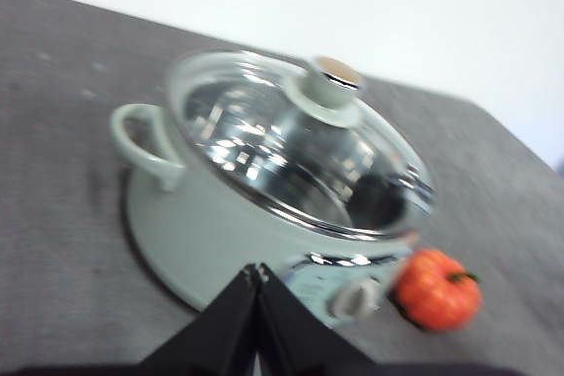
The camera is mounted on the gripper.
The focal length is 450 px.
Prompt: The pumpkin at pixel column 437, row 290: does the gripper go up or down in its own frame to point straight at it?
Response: Down.

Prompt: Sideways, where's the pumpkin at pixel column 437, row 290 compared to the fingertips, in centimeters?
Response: 17.4 centimeters right.

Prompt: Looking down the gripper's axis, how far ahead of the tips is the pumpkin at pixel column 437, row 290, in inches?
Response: 10.1 inches.

